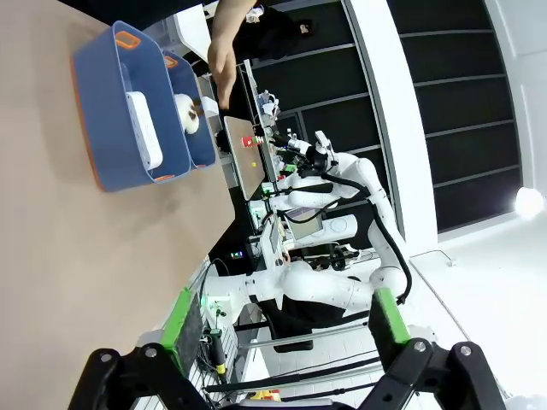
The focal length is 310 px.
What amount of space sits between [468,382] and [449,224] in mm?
4914

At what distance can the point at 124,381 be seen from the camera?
0.278ft

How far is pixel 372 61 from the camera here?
3.735 metres

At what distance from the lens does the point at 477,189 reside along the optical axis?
4.002 m

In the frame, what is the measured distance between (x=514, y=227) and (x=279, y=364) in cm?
402.5

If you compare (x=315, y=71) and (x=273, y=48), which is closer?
(x=273, y=48)

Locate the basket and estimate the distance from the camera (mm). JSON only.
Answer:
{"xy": [98, 129], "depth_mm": 402}

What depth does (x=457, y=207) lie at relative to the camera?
412.6 centimetres

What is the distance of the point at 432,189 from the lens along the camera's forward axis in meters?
4.098

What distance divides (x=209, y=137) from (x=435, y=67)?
13.565 feet

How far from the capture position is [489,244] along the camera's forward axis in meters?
3.675

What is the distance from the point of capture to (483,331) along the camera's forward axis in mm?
2349

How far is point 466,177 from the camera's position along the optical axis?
398.0 centimetres

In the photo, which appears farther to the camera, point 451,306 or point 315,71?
point 315,71

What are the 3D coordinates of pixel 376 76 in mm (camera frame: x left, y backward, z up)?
(-1403, -3791, 1812)

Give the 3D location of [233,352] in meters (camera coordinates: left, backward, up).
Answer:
(0.164, -1.187, -0.593)

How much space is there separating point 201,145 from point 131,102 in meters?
0.352

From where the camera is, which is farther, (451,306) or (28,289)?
(451,306)
